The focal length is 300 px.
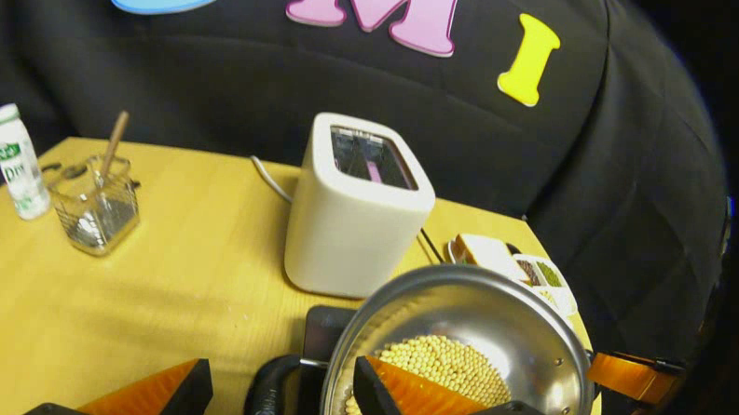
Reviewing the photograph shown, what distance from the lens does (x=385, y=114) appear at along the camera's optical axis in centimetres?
65.3

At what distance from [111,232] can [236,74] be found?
1.453ft

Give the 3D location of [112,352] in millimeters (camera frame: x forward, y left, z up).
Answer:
(172, 229, -154)

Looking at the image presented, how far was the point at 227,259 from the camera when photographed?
337 millimetres

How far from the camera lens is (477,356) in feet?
0.892

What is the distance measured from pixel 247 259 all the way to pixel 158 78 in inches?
20.08

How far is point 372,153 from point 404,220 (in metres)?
0.137

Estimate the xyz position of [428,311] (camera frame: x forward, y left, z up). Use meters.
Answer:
(0.268, -0.060, -0.108)

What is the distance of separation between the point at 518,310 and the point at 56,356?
471 mm

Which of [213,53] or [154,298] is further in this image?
[213,53]

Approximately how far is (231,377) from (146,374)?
83 mm

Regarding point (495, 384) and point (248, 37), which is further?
point (248, 37)

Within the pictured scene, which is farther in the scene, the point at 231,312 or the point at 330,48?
the point at 330,48

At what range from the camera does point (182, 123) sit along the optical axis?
563mm

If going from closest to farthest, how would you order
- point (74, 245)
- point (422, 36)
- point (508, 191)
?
point (74, 245)
point (422, 36)
point (508, 191)

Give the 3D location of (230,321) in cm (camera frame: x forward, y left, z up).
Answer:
(26.6, 13.8, -13.4)

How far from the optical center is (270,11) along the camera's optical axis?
17.95 inches

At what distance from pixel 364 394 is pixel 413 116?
0.648 metres

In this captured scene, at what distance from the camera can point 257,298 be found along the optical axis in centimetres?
30.6

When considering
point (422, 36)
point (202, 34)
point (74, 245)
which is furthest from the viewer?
point (422, 36)

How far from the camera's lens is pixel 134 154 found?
44.6 cm

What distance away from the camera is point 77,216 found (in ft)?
0.724

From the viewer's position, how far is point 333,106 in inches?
24.45
